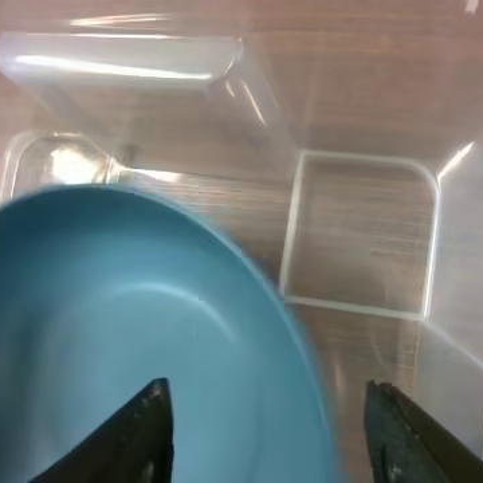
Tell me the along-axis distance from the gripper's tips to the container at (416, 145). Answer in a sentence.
Along where the gripper points, the separation between its tips and the container at (416, 145) is 5.9 inches.
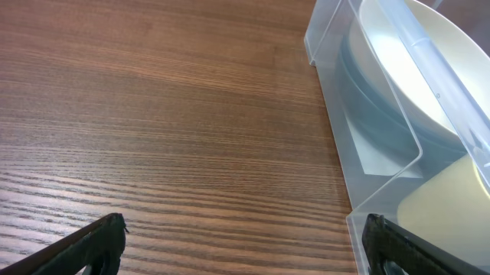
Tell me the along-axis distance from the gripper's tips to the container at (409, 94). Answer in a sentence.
Along where the gripper points, the separation between its tips and the container at (409, 94) is 4.7 inches.
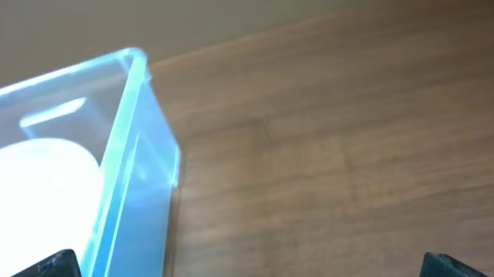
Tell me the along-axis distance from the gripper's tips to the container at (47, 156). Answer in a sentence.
Along where the gripper points, the separation between its tips and the container at (47, 156) is 10.6 inches.
